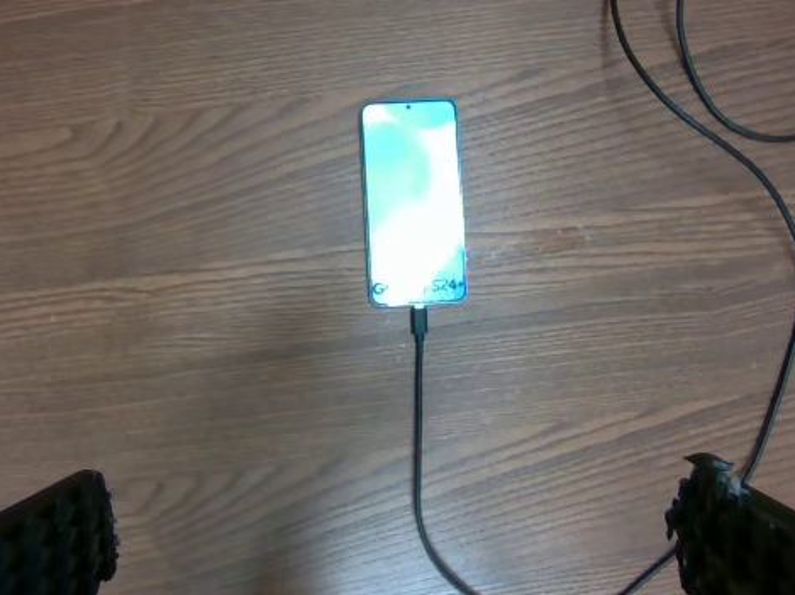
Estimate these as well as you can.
- Question for the scene: gripper goes 400 millimeters ahead in its facing direction — is the smartphone still beyond it?
A: No B: Yes
- A
- I'm aiming for the smartphone: left or right from here?
A: right B: left
- A
